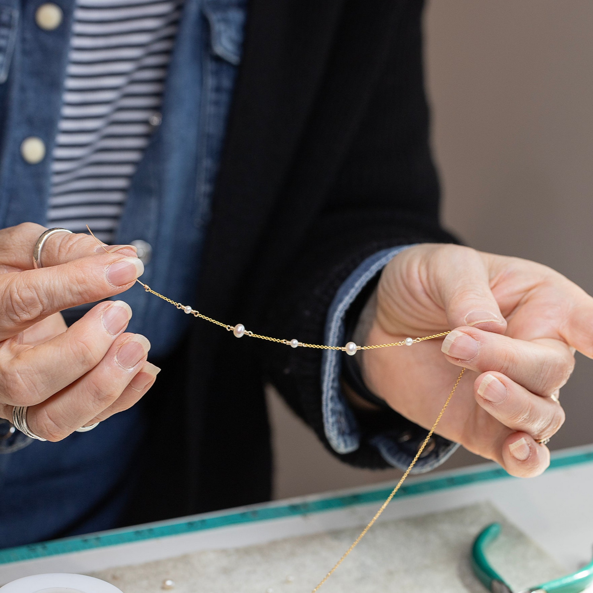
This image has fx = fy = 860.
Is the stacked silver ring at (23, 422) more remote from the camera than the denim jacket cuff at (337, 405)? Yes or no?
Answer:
No.
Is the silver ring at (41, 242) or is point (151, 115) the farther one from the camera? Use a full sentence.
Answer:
Of the silver ring at (41, 242) and point (151, 115), the camera is farther from point (151, 115).
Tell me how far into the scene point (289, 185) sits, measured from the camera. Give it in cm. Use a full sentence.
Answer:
In camera coordinates, point (289, 185) has a depth of 49.7 centimetres.
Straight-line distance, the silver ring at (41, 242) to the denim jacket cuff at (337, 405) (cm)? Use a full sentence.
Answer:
Between the silver ring at (41, 242) and the denim jacket cuff at (337, 405), the distance is 16.5 centimetres.
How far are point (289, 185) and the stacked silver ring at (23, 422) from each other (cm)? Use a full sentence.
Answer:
A string stretched from point (289, 185) to the stacked silver ring at (23, 422) would measure 22.8 centimetres.
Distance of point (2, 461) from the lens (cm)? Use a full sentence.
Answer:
The distance between the lens and point (2, 461) is 45.4 centimetres.
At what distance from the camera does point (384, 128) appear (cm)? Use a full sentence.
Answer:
From the lens, point (384, 128) is about 49.4 centimetres away.
